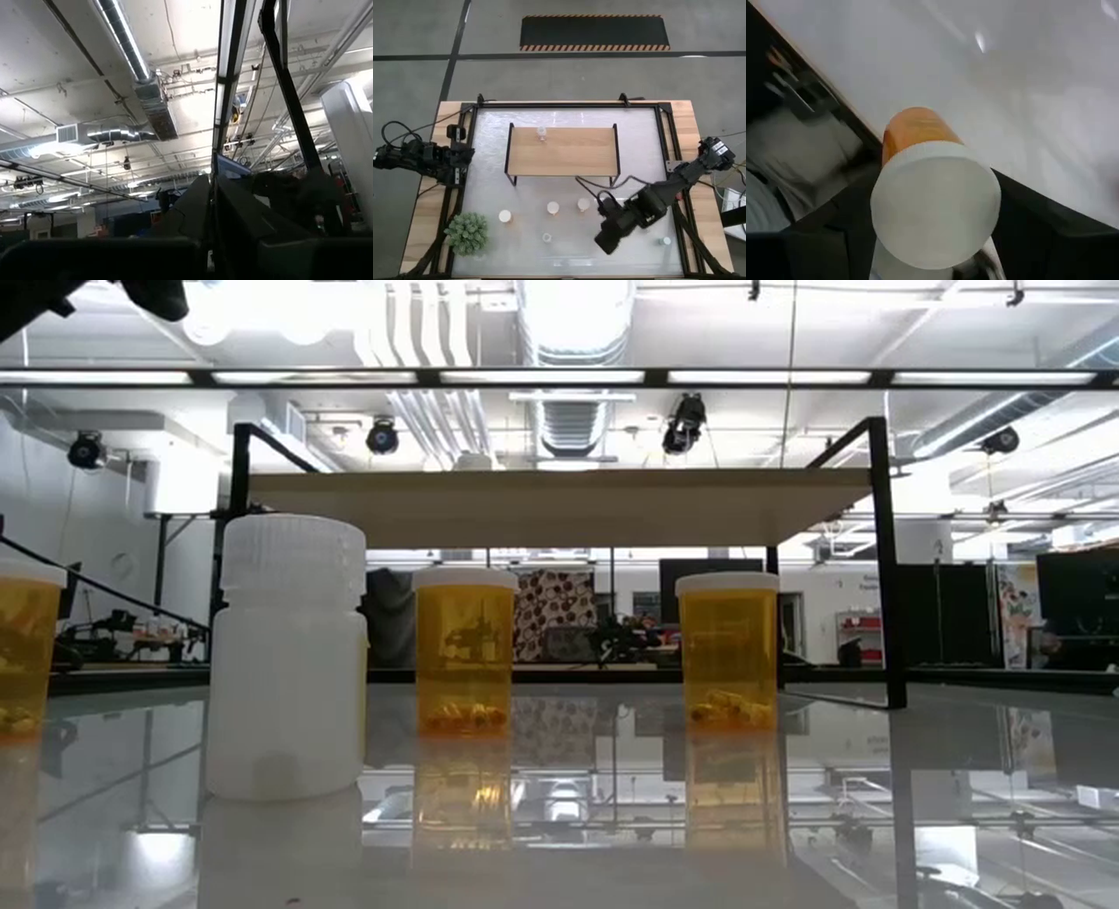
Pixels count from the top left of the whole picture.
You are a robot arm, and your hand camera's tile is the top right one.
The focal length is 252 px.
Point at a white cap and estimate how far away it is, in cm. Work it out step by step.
Pixel: (887, 210)
Opposite edges: (906, 263), (964, 146)
Size in the image = sqrt((964 - 906)^2 + (263 - 146)^2) = 131 px
Physical size: about 4.6 cm
Distance from the camera = focal length * physical size / size in the image = 252 * 4.6 / 131 = 8.8 cm
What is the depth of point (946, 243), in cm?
8.8
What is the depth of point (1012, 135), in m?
0.26
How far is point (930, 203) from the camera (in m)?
0.08
